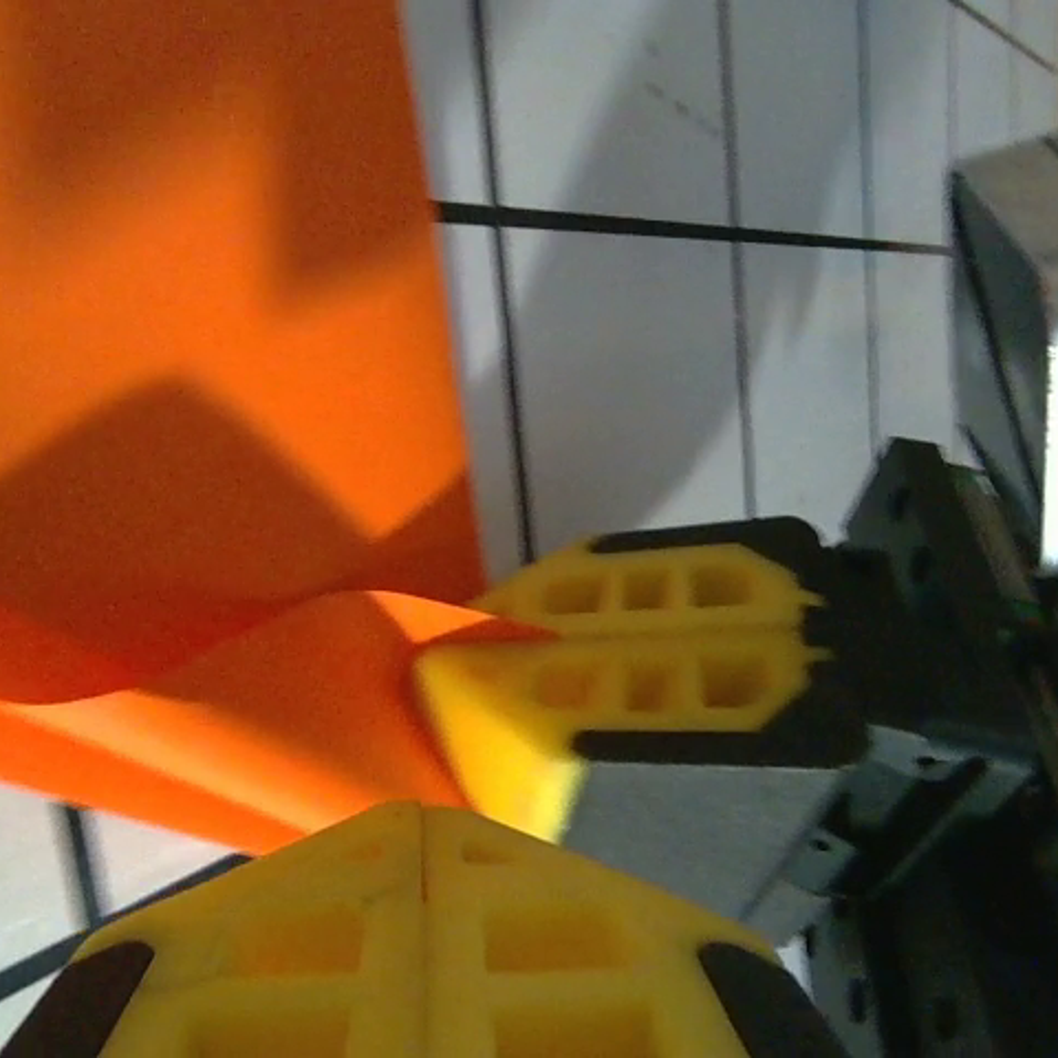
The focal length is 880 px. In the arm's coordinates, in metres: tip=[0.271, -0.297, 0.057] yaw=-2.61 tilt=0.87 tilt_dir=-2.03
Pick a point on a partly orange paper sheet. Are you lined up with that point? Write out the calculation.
Partly orange paper sheet: at (87, 265)
Spot straight below the gripper: (209, 772)
Error right in the image ~ -0.015 m
Error up in the image ~ 0.069 m
Image right, in the arm's axes = (cos(yaw), sin(yaw)) = (cos(-2.61), sin(-2.61)) = (-0.862, -0.507)
Image up, in the arm's axes = (-sin(yaw), cos(yaw)) = (0.507, -0.862)
Move = error right * image right + error up * image up = -0.015 * (-0.862, -0.507) + 0.069 * (0.507, -0.862) = (0.048, -0.052) m
Goal = tip + move = (0.271, -0.297) + (0.048, -0.052) = (0.319, -0.349) m
Distance to move = sqrt(0.048**2 + (-0.052)**2) = 0.071 m
Lined up (within 0.02 m)? 0.071 >= 0.02, so no
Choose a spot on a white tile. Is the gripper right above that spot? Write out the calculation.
White tile: at (611, 82)
Spot straight below the gripper: (209, 772)
Error right in the image ~ 0.105 m
Error up in the image ~ 0.132 m
Image right, in the arm's axes = (cos(yaw), sin(yaw)) = (cos(-2.61), sin(-2.61)) = (-0.862, -0.507)
Image up, in the arm's axes = (-sin(yaw), cos(yaw)) = (0.507, -0.862)
Move = error right * image right + error up * image up = 0.105 * (-0.862, -0.507) + 0.132 * (0.507, -0.862) = (-0.024, -0.167) m
Goal = tip + move = (0.271, -0.297) + (-0.024, -0.167) = (0.247, -0.464) m
Distance to move = sqrt((-0.024)**2 + (-0.167)**2) = 0.169 m
Lined up (within 0.02 m)? 0.169 >= 0.02, so no
